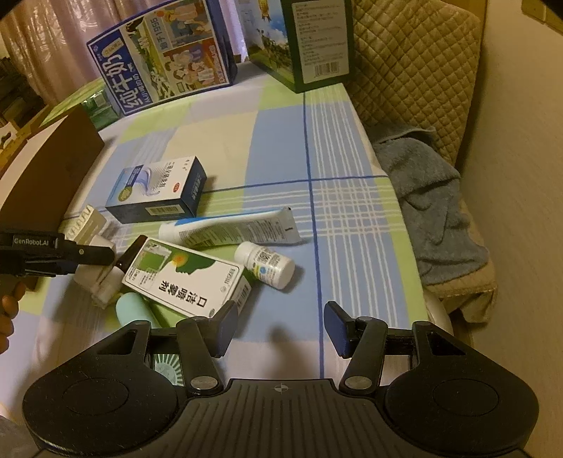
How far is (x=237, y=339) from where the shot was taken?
208 millimetres

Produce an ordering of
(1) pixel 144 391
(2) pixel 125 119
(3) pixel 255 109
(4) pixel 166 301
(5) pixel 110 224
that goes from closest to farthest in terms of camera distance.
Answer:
(1) pixel 144 391, (4) pixel 166 301, (5) pixel 110 224, (3) pixel 255 109, (2) pixel 125 119

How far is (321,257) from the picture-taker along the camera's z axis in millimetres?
239

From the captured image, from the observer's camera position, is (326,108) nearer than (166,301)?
No

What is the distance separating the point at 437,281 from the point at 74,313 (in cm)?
66.1

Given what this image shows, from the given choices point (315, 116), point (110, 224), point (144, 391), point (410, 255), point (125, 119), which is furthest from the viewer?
point (125, 119)

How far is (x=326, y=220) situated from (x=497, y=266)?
69.2 centimetres

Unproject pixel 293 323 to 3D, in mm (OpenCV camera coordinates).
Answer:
(9, 66, 210)

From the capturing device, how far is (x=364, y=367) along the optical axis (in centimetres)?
6.4

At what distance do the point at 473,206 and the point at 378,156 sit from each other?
1.504 ft

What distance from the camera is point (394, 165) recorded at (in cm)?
52.0

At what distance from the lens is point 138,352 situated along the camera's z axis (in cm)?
6.4

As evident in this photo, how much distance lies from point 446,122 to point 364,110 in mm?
251

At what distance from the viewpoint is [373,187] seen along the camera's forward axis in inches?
10.80

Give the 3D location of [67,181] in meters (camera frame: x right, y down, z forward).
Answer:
(-0.388, -0.112, 0.347)

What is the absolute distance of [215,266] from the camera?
0.213 m

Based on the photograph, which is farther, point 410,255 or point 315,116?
point 315,116

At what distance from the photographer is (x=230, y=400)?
0.051 meters

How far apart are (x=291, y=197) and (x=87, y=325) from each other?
280 millimetres

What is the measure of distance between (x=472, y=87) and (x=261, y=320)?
0.761m

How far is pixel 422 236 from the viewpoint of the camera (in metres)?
0.540

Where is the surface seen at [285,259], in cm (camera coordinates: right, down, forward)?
(0.3, 1.3, 21.5)

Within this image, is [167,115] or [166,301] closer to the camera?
[166,301]
